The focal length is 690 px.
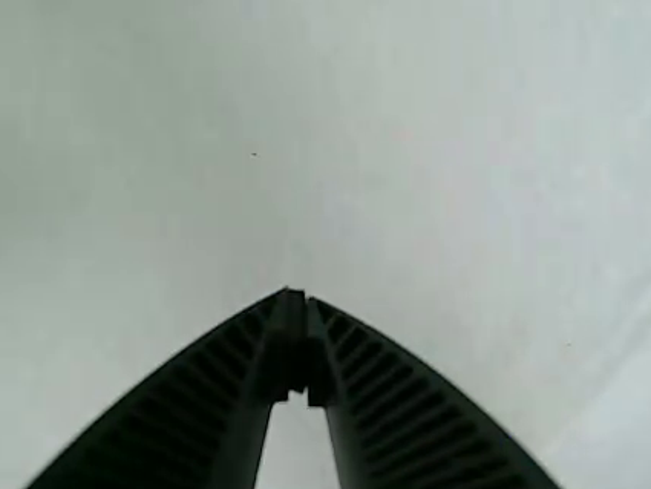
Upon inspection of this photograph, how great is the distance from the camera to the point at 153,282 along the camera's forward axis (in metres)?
0.22

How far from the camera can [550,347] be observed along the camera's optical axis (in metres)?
0.22

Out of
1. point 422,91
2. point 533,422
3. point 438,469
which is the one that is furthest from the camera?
point 533,422

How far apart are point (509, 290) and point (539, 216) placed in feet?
0.08

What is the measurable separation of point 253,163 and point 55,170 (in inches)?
2.33

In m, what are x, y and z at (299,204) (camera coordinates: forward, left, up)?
(0.206, 0.008, 0.012)

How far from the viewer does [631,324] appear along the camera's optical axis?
212 millimetres

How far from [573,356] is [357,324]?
121 mm

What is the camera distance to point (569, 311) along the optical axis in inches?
8.34

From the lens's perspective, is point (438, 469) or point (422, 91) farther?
point (422, 91)

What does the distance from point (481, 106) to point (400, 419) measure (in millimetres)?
119

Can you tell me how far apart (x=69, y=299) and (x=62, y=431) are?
4.9 centimetres

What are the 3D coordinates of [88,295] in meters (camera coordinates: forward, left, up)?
(0.220, 0.074, -0.016)

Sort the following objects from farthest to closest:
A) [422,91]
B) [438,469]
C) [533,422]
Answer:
1. [533,422]
2. [422,91]
3. [438,469]

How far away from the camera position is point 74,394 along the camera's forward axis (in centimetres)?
23.3

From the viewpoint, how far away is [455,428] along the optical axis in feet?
0.31

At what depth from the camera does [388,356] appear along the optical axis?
0.11 metres

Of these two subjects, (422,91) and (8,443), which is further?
(8,443)

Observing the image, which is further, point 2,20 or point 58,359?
point 58,359

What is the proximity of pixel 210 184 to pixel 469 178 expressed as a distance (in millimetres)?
76

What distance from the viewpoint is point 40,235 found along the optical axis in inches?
8.44

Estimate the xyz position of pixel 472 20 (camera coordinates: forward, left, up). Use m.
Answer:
(0.185, -0.040, 0.061)

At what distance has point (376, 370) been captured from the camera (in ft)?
0.36
